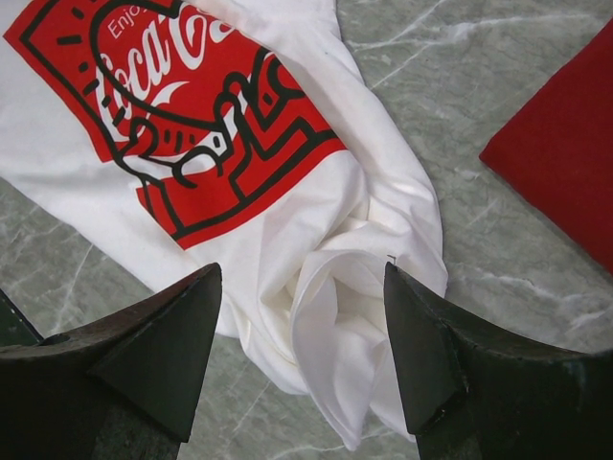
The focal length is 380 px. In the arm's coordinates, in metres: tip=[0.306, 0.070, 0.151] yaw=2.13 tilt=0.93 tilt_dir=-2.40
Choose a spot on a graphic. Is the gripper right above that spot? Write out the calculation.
Graphic: pixel (179, 100)
Going straight down, the gripper lands at: (334, 264)
Error right in the image ≈ -0.137 m
Error up in the image ≈ 0.127 m
Image right, in the arm's axes = (cos(yaw), sin(yaw)) = (cos(2.13), sin(2.13)) = (-0.531, 0.848)
Image up, in the arm's axes = (-sin(yaw), cos(yaw)) = (-0.848, -0.531)
Move = error right × image right + error up × image up = -0.137 × (-0.531, 0.848) + 0.127 × (-0.848, -0.531) = (-0.035, -0.184) m
New position = tip + move = (0.306, 0.070) + (-0.035, -0.184) = (0.271, -0.114) m
Length of the move = √((-0.035)² + (-0.184)²) = 0.187 m
Lined up (within 0.02 m)? 0.187 ≥ 0.02, so no
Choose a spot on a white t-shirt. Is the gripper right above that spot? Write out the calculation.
White t-shirt: pixel (170, 138)
Going straight down, the gripper lands at: (334, 264)
Error right in the image ≈ -0.150 m
Error up in the image ≈ 0.099 m
Image right, in the arm's axes = (cos(yaw), sin(yaw)) = (cos(2.13), sin(2.13)) = (-0.531, 0.848)
Image up, in the arm's axes = (-sin(yaw), cos(yaw)) = (-0.848, -0.531)
Move = error right × image right + error up × image up = -0.150 × (-0.531, 0.848) + 0.099 × (-0.848, -0.531) = (-0.004, -0.180) m
New position = tip + move = (0.306, 0.070) + (-0.004, -0.180) = (0.302, -0.110) m
Length of the move = √((-0.004)² + (-0.180)²) = 0.180 m
Lined up (within 0.02 m)? 0.180 ≥ 0.02, so no
